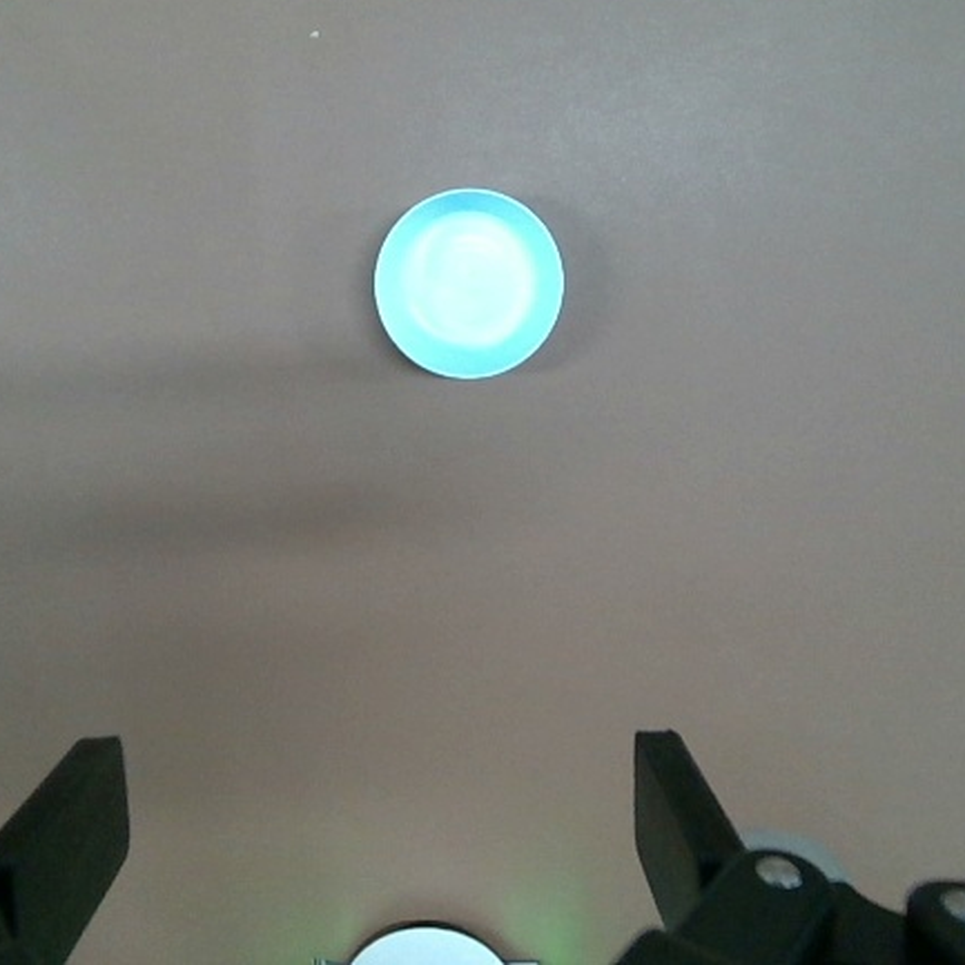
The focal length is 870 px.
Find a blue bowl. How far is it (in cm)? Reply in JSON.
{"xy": [469, 284], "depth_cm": 59.0}
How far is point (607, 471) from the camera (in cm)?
61.9
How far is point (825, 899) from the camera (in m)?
0.099
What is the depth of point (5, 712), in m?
0.683
